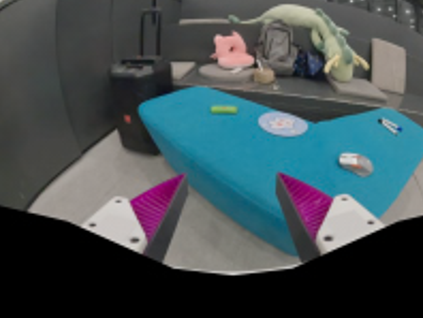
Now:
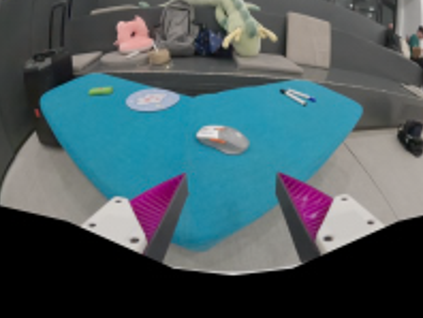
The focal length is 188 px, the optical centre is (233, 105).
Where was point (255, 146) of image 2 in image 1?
[374, 170]
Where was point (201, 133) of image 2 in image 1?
[343, 159]
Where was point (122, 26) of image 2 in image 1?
[221, 40]
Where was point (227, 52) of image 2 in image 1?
[324, 75]
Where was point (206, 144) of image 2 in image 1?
[345, 168]
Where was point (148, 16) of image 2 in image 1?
[244, 32]
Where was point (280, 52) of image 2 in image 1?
[367, 77]
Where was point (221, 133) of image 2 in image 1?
[358, 160]
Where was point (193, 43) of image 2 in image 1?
[293, 65]
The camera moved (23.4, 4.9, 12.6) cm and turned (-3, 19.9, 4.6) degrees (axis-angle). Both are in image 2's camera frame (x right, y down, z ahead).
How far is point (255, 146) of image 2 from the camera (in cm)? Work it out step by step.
In image 1: (374, 170)
Lens distortion: too large to triangulate
Estimated depth ≈ 45.6 cm
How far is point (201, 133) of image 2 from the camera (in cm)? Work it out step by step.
In image 1: (343, 159)
Lens distortion: too large to triangulate
Estimated depth ≈ 43.9 cm
